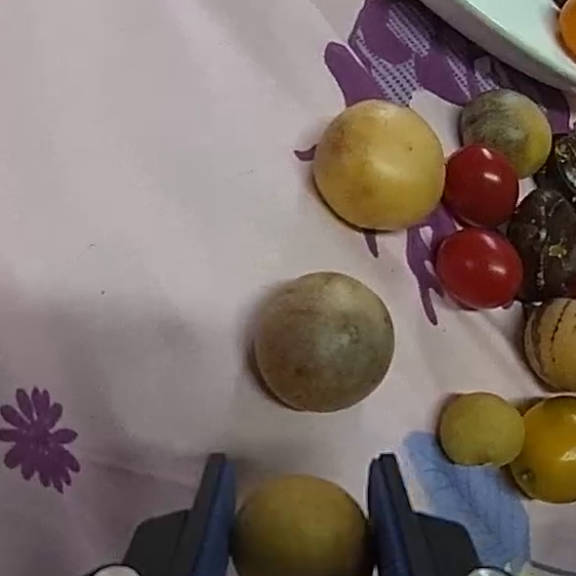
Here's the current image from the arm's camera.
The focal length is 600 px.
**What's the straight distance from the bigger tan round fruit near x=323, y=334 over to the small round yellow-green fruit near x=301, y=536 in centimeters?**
6.7

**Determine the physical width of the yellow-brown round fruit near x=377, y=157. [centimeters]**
4.4

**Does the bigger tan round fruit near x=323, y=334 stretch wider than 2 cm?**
yes

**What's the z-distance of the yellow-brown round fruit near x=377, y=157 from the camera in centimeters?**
18.5

